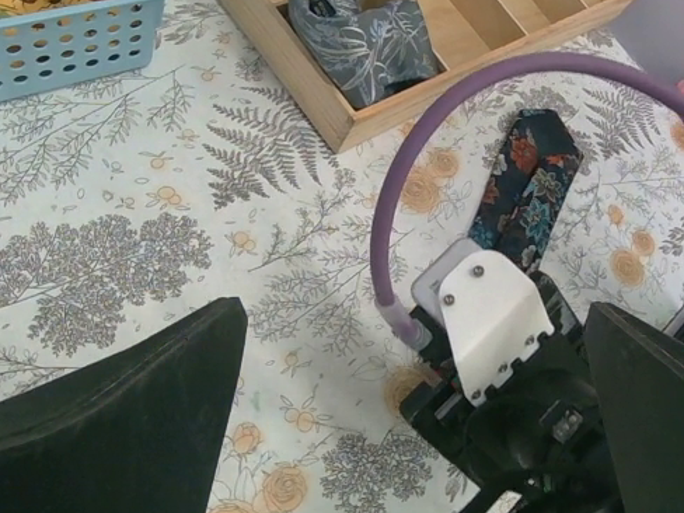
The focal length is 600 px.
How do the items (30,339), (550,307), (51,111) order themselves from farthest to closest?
1. (51,111)
2. (30,339)
3. (550,307)

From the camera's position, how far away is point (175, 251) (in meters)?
0.426

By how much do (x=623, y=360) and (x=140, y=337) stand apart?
33.7cm

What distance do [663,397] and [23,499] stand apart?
9.2cm

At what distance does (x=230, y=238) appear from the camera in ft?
1.444

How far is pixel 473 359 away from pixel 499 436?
0.044 meters

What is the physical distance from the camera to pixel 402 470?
1.352 feet

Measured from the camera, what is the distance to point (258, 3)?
18.55 inches

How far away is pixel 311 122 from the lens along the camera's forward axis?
1.626 ft

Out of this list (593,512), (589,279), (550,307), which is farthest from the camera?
(589,279)

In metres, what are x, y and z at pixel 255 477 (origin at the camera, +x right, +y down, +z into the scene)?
(-0.051, 0.136, 0.386)

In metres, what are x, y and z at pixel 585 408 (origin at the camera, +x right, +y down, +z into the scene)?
(0.114, 0.072, 0.272)

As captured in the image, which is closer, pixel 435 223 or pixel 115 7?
pixel 115 7

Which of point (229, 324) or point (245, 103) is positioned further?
point (245, 103)

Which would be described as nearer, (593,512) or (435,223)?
(593,512)

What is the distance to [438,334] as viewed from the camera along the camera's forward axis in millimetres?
282

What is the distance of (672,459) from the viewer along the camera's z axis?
0.093m

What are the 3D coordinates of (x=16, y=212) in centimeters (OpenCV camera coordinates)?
(-20.2, -2.8, 40.6)

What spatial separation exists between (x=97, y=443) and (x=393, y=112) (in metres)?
0.429

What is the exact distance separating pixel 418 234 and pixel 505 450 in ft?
0.758

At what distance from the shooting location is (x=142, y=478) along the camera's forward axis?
0.331ft

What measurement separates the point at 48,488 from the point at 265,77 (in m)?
0.459

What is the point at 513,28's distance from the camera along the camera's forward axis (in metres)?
0.554
